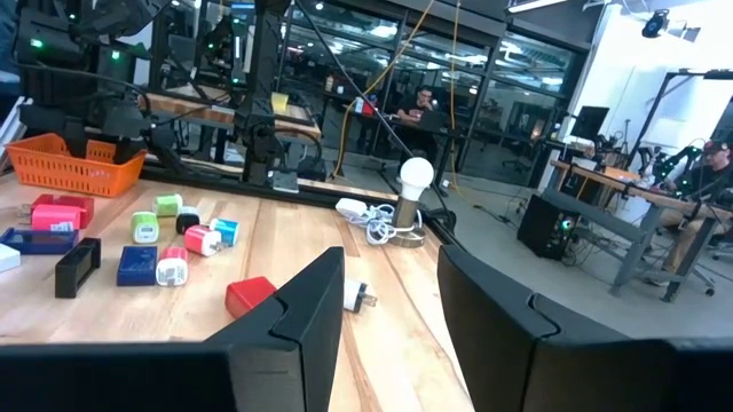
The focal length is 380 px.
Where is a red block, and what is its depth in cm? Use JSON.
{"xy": [247, 292], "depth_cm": 38.3}
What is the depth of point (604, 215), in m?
2.824
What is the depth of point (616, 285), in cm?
269.2
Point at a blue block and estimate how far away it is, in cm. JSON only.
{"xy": [139, 261], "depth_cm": 40.5}
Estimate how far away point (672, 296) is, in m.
2.804
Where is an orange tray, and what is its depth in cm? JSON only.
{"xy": [47, 167], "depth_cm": 53.2}
